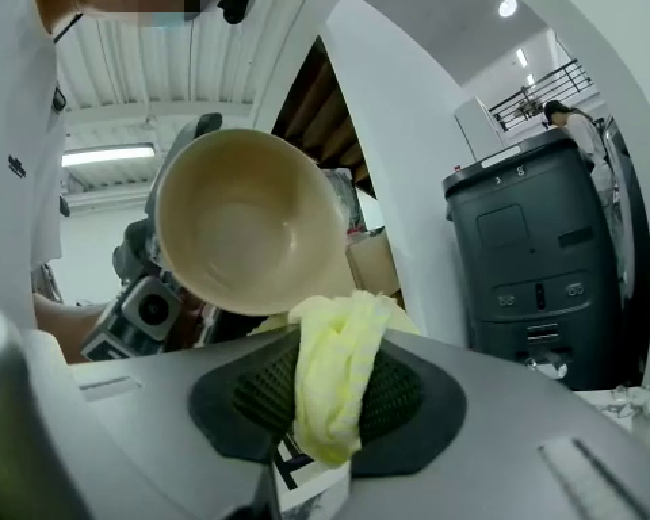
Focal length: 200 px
Question: Checking: how far is the point at x=367, y=61 from my camera right now?
a) 170.0 cm
b) 48.2 cm
c) 90.5 cm
d) 319.4 cm
Answer: c

Question: Which is farther out, the point at x=448, y=88 or the point at x=274, y=161?
a) the point at x=448, y=88
b) the point at x=274, y=161
Answer: a

Question: How far into the scene is the point at x=515, y=197, counting from the camera?
a) 78.1 cm
b) 46.8 cm
c) 28.0 cm
d) 130.5 cm
Answer: b

Question: Tell me the distance from the camera to the point at x=282, y=191.
a) 14.1 cm
b) 22.7 cm
Answer: a

Question: distance the point at x=206, y=237 and the point at x=282, y=191
a) 11.7 cm
b) 3.2 cm
c) 6.1 cm
Answer: c

